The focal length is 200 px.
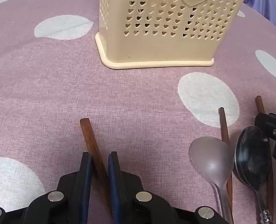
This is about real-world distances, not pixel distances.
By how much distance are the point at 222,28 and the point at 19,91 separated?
20.1cm

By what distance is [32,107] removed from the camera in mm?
141

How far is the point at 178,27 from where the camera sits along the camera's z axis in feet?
0.543

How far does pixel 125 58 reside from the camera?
0.180 meters

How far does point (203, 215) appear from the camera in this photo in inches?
2.68

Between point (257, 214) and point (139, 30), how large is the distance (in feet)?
0.595

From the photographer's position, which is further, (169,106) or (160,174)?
(169,106)

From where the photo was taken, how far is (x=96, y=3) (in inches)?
10.38

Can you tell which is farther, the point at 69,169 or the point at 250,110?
the point at 250,110

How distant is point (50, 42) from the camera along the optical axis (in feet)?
0.628

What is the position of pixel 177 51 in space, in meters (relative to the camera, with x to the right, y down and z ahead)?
(0.040, -0.059, 0.192)

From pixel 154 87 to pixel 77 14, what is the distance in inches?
5.97

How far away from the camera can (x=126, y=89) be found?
0.172 meters

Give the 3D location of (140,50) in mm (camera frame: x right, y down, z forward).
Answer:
(3, -56, 178)

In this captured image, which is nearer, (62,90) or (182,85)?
(62,90)

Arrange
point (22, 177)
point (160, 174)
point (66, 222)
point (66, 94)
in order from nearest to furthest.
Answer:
point (66, 222) < point (22, 177) < point (160, 174) < point (66, 94)

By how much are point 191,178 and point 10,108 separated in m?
0.147

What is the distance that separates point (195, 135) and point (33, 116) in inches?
5.04

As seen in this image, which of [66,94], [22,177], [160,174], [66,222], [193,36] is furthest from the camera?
[193,36]

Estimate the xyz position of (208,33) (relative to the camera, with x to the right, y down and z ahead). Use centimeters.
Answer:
(7.3, -7.6, 18.1)

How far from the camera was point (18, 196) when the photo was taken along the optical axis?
10.2 centimetres

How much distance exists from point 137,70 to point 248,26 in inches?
12.80

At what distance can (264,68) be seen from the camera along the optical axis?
0.850ft
